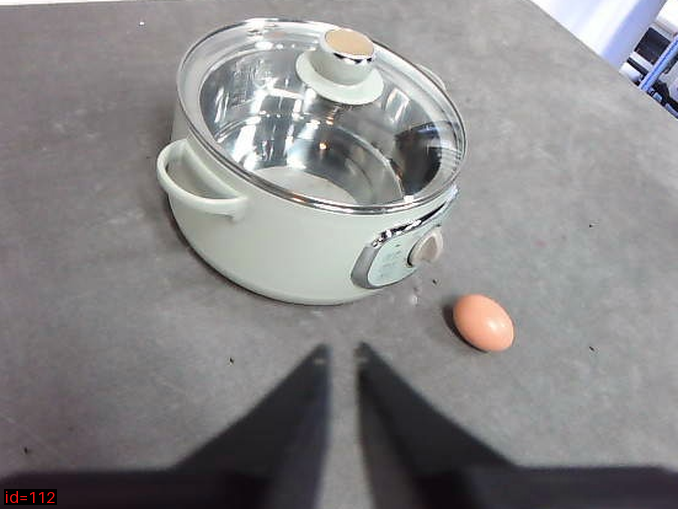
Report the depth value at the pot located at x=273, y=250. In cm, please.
~40.8cm.
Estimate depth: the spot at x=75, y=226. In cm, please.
~47.7cm.
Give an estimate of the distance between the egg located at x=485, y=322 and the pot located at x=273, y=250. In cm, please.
~19.9cm.
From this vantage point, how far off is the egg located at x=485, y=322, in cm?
~48.3cm.
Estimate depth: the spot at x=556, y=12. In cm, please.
~122.3cm.
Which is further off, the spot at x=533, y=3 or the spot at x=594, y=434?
The spot at x=533, y=3.
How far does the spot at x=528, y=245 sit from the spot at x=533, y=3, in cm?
~65.3cm.
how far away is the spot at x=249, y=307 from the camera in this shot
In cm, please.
~47.1cm.
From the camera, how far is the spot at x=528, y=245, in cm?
~61.1cm.
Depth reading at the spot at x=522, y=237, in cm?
~61.6cm.
